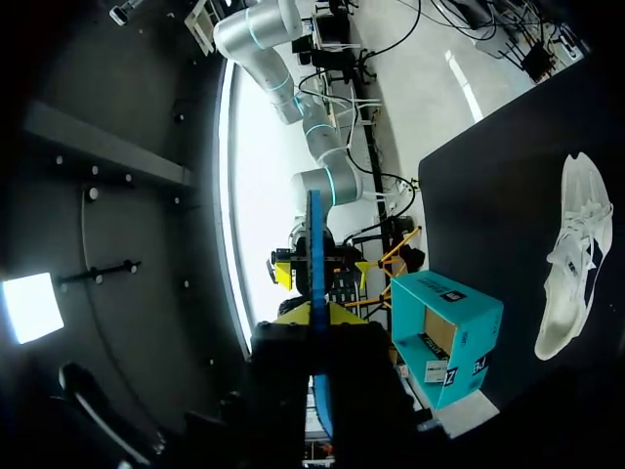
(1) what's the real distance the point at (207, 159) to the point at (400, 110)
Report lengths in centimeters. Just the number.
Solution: 288
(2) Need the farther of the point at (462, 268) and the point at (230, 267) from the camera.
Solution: point at (230, 267)
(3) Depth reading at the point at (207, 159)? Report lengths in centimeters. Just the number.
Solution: 283
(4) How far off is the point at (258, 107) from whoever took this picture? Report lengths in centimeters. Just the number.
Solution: 304
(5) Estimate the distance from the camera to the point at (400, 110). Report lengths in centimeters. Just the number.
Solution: 200
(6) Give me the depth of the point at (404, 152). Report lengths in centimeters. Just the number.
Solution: 221
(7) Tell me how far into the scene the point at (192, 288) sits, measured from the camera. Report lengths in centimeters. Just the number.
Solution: 288
